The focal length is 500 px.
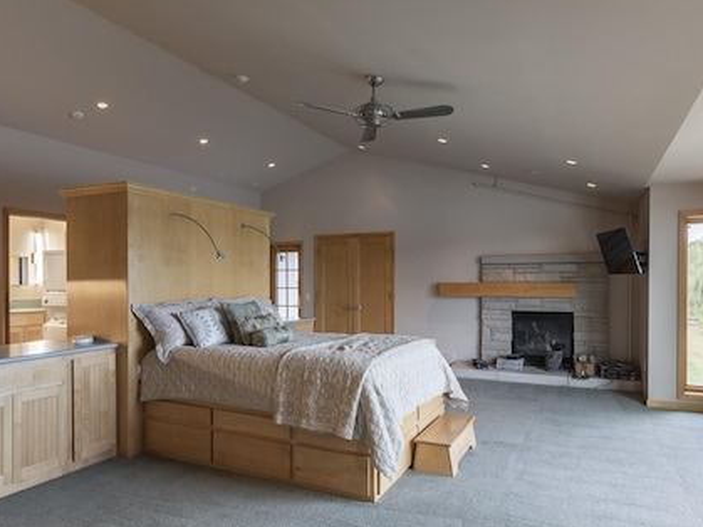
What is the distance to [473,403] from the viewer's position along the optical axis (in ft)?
18.0

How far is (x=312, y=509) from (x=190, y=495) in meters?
0.82

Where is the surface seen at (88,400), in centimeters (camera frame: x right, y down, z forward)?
(-193, 101, 369)

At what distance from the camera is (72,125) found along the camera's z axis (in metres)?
5.61

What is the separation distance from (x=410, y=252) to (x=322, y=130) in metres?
2.32

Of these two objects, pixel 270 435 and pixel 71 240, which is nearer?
pixel 270 435

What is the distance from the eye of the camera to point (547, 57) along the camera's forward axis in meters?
2.90

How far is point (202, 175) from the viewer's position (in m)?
7.81

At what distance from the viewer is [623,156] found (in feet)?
14.9

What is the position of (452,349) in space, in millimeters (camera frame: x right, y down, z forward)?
(1531, 1317, 7430)

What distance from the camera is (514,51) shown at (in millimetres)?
2914

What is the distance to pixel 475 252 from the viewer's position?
7.34 meters

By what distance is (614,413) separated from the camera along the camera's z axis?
5.03m

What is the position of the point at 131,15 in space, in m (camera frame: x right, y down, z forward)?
(-1.61, -1.82, 3.83)

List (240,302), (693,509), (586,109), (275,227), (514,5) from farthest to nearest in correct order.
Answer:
(275,227), (240,302), (586,109), (693,509), (514,5)

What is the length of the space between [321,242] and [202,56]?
4.41m

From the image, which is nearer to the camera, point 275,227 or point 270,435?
point 270,435

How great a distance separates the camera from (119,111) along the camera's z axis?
5.54 meters

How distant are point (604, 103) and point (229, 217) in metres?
3.34

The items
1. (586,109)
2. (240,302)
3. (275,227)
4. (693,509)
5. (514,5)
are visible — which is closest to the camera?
(514,5)

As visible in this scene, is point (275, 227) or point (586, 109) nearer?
point (586, 109)

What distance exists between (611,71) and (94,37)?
156 inches

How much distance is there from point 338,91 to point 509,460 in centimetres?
345
